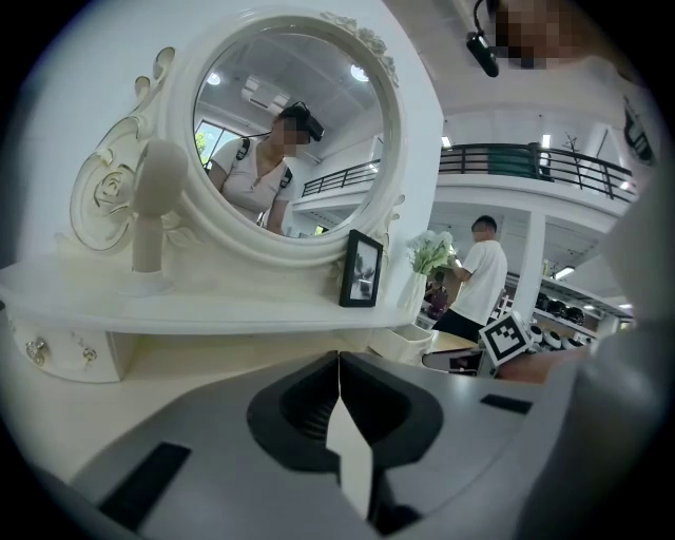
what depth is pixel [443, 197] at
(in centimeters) 231.7 cm
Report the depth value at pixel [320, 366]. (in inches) 3.3 in
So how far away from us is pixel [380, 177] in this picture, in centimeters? 39.5 cm
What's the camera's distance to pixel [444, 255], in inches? 17.9 in
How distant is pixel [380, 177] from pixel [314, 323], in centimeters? 40.9 cm
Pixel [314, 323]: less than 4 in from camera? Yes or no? no
